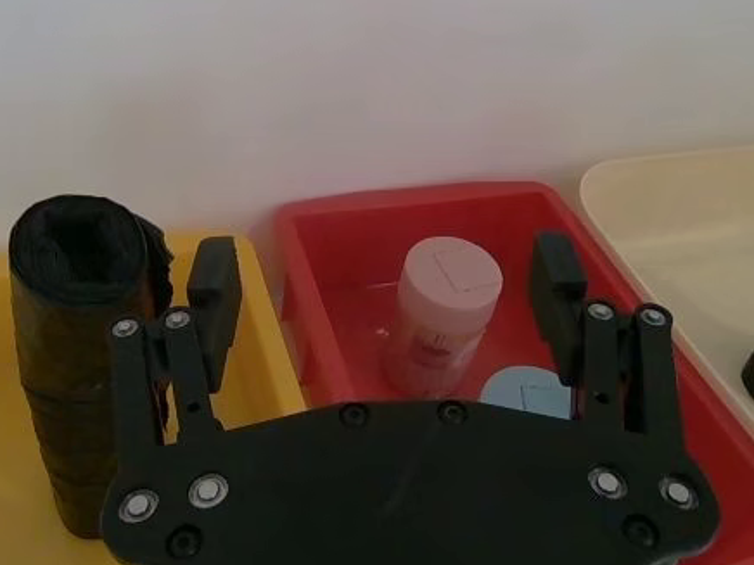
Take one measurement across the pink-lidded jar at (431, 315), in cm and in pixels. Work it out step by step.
Actual span ≈ 4.5 cm
Edge pixels: (399, 305), (483, 333)
Span in the image = sqrt((483 - 399)^2 + (333 - 305)^2) = 89 px
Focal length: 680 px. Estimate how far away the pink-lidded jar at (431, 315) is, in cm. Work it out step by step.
Distance = focal length * actual span / span in the image = 680 * 4.5 / 89 = 34.4 cm
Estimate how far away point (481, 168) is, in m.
0.44
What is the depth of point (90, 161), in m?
0.32
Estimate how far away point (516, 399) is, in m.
0.29
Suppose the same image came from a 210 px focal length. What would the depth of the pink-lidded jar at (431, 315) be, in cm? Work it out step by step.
Distance = focal length * actual span / span in the image = 210 * 4.5 / 89 = 10.6 cm
